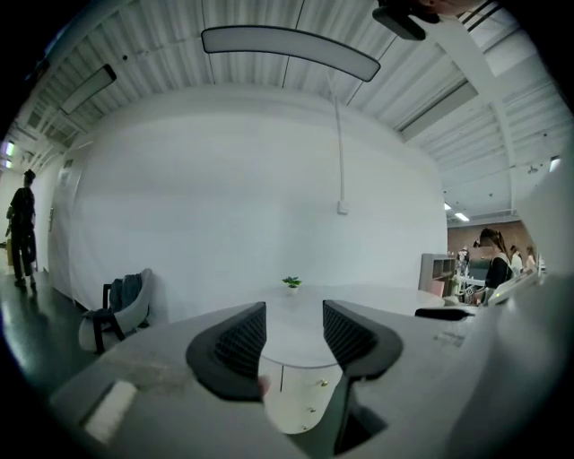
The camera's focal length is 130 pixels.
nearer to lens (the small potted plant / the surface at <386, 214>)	small potted plant
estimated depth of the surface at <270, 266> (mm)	810
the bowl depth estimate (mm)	Not in frame.
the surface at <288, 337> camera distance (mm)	631
